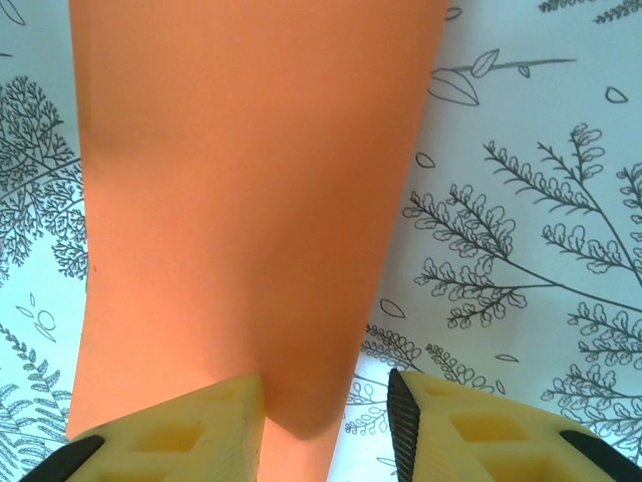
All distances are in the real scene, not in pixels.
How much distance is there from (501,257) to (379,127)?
0.132 ft

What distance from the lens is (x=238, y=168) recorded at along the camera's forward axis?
0.100 meters

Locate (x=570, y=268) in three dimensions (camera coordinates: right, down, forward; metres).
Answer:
(0.054, 0.006, 0.085)

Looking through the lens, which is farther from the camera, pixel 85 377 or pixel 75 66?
pixel 85 377

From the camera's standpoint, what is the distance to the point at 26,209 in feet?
0.410

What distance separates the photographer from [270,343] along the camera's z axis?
0.110 metres

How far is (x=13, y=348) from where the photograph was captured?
0.469 ft

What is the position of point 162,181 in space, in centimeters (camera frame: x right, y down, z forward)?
(-4.4, -1.6, 10.7)

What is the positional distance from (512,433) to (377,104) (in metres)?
0.069

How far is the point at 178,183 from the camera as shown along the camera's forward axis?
0.347ft

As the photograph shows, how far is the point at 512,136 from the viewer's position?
8.2cm

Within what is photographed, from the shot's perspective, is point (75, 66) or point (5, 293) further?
point (5, 293)

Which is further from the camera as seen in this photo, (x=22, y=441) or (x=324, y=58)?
(x=22, y=441)

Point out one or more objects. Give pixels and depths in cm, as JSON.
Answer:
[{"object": "paper", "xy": [251, 201], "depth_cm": 10.1}]

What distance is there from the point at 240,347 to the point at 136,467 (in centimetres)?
5.6

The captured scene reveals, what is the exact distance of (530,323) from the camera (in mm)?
90

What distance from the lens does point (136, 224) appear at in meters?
0.113
